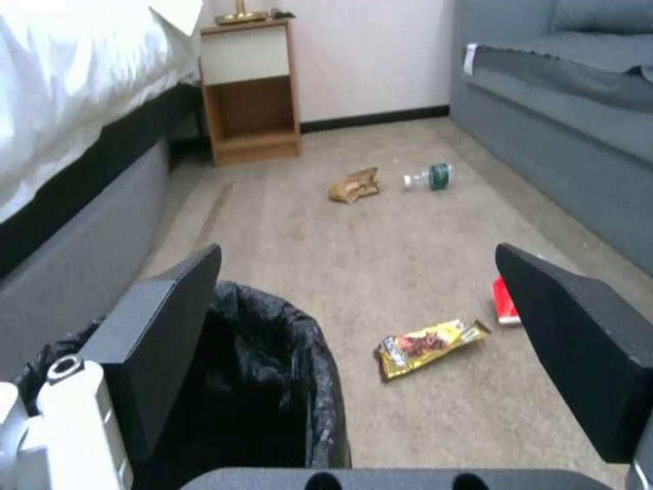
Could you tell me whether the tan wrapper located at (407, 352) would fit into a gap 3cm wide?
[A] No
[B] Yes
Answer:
A
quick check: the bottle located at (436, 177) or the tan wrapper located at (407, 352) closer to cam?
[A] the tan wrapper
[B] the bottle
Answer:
A
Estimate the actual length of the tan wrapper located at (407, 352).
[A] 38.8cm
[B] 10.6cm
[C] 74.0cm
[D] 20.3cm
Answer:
D
